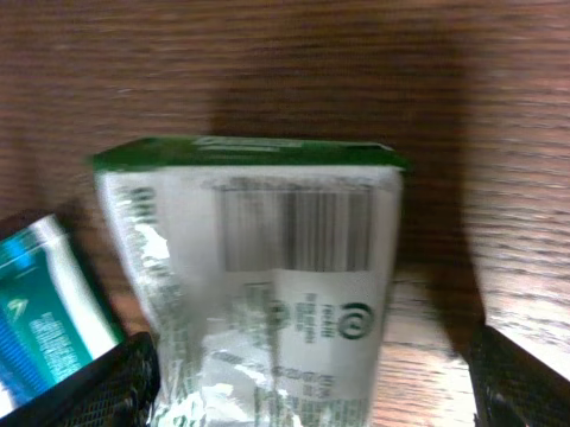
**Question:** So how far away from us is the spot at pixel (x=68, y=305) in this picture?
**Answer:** 4.3 in from the camera.

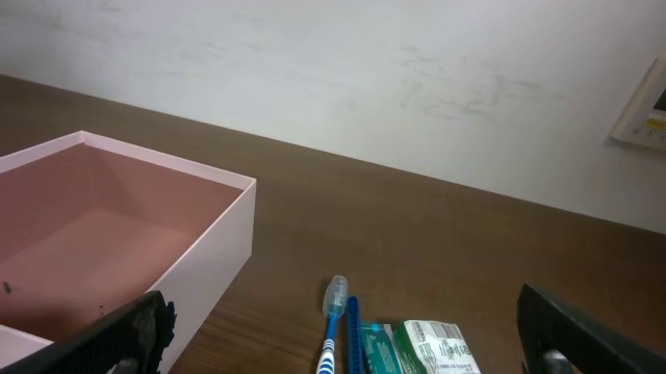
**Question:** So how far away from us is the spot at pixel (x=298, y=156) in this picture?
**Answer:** 23.8 in from the camera.

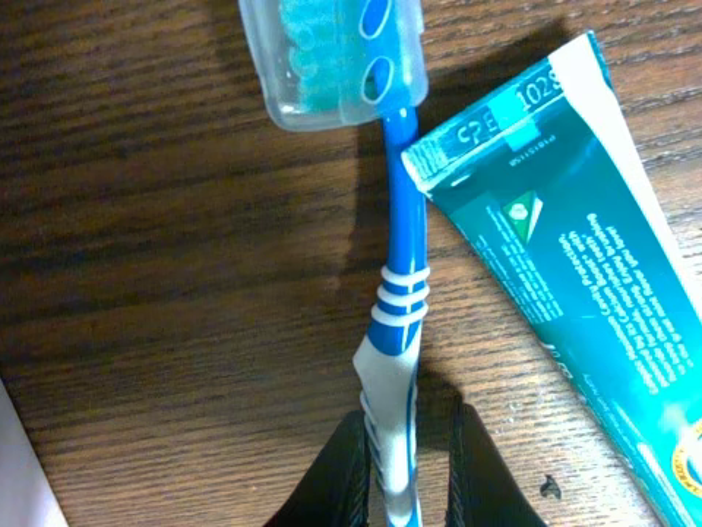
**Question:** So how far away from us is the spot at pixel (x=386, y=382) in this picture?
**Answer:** 3.5 in from the camera.

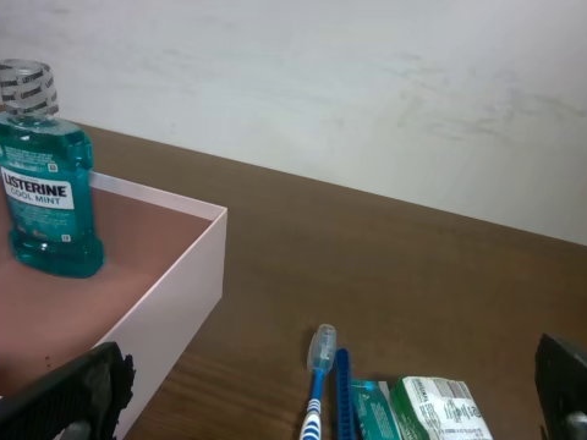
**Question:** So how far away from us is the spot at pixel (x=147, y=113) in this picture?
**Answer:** 26.0 in from the camera.

